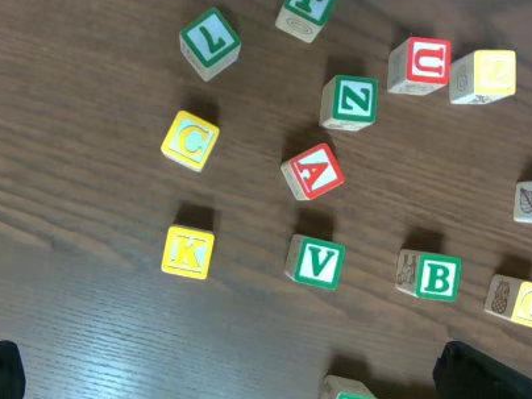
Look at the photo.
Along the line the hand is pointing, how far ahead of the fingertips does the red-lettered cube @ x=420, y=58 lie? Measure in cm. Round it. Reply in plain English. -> For the fingertips to be even with the red-lettered cube @ x=420, y=58, the arm must advance 23cm.
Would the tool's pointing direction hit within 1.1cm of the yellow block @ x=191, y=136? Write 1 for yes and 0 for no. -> 0
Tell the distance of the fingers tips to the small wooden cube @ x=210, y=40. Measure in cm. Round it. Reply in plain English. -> Straight-line range from the fingertips to the small wooden cube @ x=210, y=40: 23cm.
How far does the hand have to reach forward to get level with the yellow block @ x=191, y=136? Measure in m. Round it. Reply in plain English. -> For the fingertips to be even with the yellow block @ x=191, y=136, the arm must advance 0.20m.
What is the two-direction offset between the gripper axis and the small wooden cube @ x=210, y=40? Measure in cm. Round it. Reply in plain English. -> The alignment correction needed for the small wooden cube @ x=210, y=40 in the gripper frame is 1cm to the left and 5cm up.
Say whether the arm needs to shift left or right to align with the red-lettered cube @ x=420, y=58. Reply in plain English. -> Relative to my fingers, the red-lettered cube @ x=420, y=58 is on my right.
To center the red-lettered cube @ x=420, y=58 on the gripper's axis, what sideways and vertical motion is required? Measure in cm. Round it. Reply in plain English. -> The in-plane displacement from the gripper axis to the red-lettered cube @ x=420, y=58 amounts to 13cm to the right and 4cm up.
